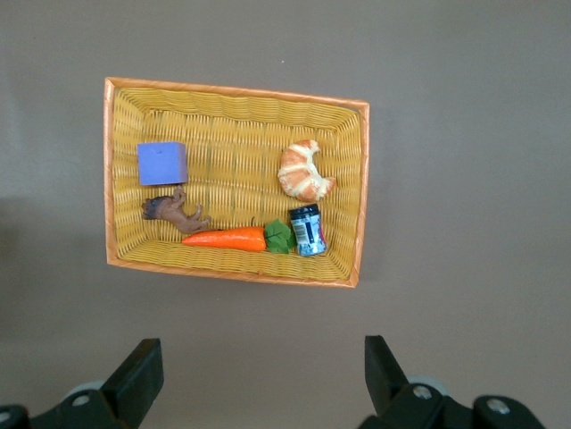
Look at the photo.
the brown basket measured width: 39.8 centimeters
